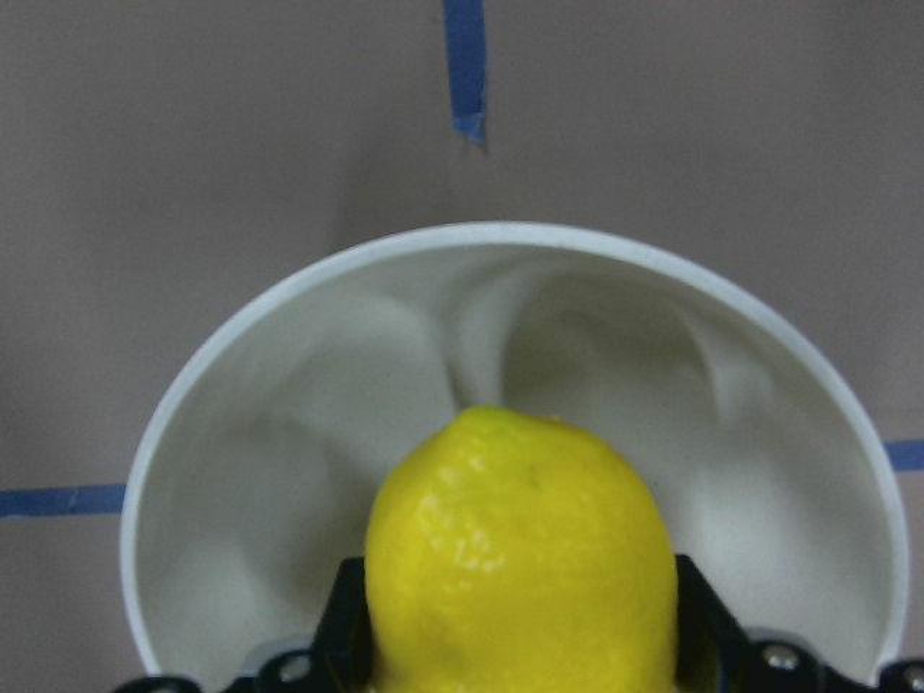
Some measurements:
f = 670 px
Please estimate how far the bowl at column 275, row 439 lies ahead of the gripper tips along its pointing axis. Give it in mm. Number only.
27
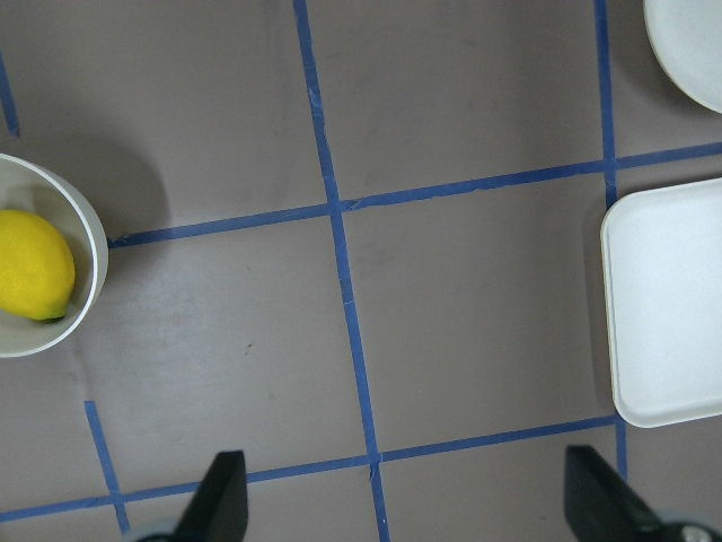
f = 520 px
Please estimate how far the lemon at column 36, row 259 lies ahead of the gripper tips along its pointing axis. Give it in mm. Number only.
239
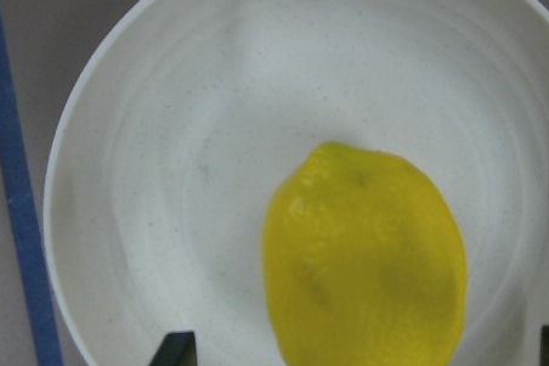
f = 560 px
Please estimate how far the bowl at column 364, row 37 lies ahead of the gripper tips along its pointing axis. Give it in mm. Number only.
53
